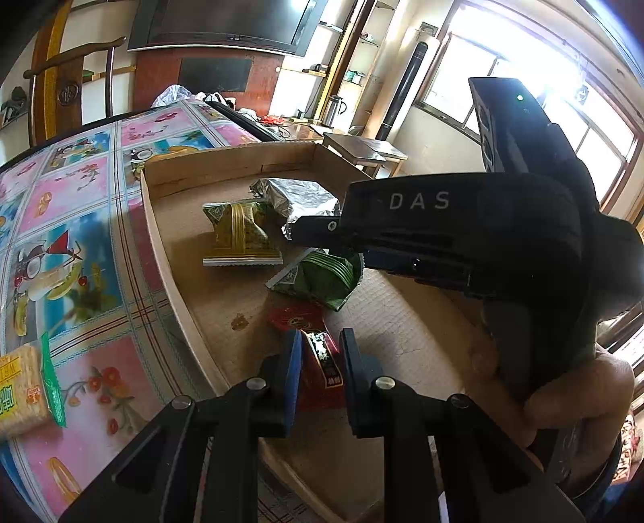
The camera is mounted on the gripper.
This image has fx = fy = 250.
Query: Please determine whether the spot at [448, 406] is closer to the camera than the spot at [444, 387].
Result: Yes
Query: What depth does the camera see the spot at [386, 327] at? (in inches) Answer in a sentence.
Result: The photo places the spot at [386, 327] at a depth of 6.7 in.
Query: So is the spot at [186, 127] further from the camera than 20 in, would you say?
Result: No
Query: Do you think the spot at [394, 257] or the spot at [328, 378] is closer to the camera? Answer in a sentence.
Result: Of the spot at [394, 257] and the spot at [328, 378], the lower depth value goes to the spot at [328, 378].
